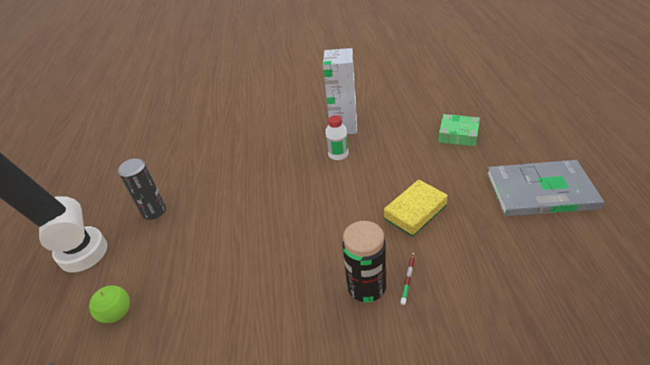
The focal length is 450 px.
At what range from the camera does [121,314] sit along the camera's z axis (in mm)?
765

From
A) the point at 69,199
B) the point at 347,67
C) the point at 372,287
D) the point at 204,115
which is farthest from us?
the point at 204,115

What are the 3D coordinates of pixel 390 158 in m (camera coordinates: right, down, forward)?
(0.150, -0.054, 1.028)

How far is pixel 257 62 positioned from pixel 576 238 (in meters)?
1.037

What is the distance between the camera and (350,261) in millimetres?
695

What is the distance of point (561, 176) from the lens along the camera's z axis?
0.907 metres

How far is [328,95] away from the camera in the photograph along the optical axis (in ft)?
3.405

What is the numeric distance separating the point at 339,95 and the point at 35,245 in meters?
0.726

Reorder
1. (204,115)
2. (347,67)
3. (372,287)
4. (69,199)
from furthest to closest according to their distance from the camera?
(204,115) > (347,67) > (69,199) > (372,287)

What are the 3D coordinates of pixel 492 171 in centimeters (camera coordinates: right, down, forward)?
(35.0, -2.4, 93.8)

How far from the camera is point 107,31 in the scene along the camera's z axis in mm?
1754

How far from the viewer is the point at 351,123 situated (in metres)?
1.089

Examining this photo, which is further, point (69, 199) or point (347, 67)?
point (347, 67)

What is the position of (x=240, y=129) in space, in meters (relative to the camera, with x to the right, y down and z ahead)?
(-0.221, -0.137, 1.173)

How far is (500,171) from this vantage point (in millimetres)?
936

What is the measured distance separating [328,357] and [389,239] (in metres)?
0.257

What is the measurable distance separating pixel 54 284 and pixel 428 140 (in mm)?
844

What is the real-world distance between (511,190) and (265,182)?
0.519 metres

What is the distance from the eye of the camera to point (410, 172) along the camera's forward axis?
3.241ft

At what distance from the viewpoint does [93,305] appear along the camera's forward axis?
75.0cm

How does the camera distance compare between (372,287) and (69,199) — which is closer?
(372,287)

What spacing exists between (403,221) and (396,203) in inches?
1.82

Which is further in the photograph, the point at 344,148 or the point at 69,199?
the point at 344,148
